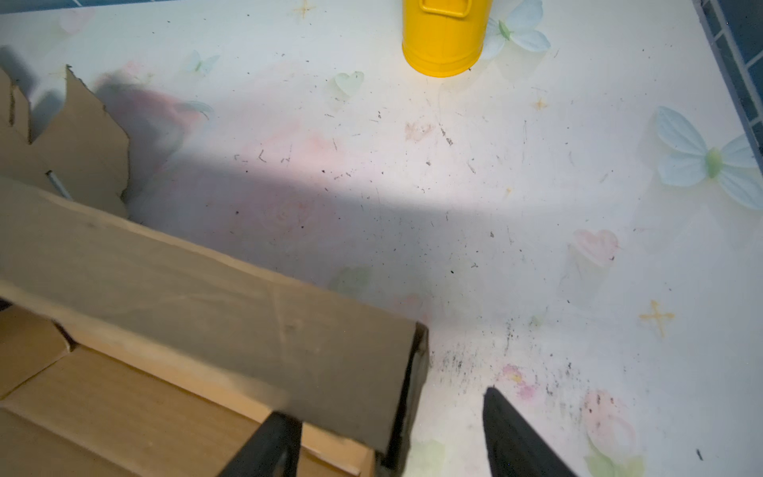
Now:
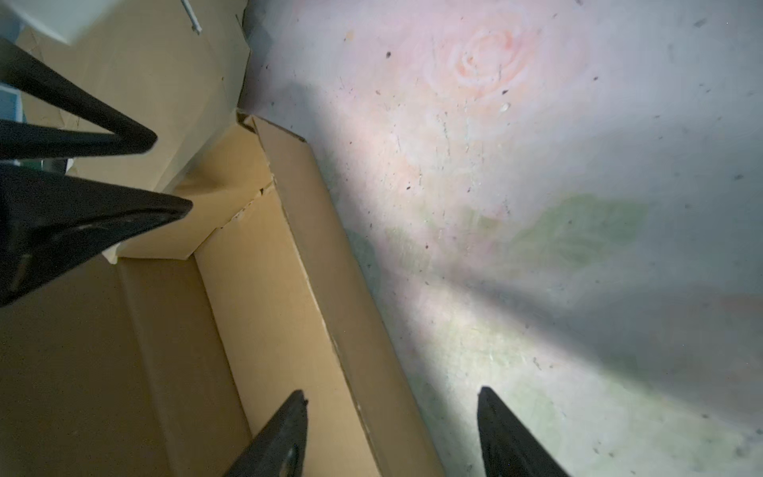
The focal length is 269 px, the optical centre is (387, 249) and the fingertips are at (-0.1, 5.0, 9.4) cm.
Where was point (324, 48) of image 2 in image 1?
[192, 210]
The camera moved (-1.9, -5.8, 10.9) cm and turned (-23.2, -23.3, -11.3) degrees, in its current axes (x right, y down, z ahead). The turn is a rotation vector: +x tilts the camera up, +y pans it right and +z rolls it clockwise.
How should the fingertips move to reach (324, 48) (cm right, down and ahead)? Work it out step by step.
In image 1: (192, 210)
Lens distortion: small, but non-square pixels can throw off triangulation
Depth by eye ~ 17.8 cm
Right of the camera ~ -4.2 cm
Down from the camera ~ -12.5 cm
From the fingertips = (right, down, depth) - fingertips = (-4.2, -12.5, 17.8) - (-0.1, 5.0, 9.4) = (-4.1, -17.5, 8.4) cm
Would closing now pinch that exact spot? no
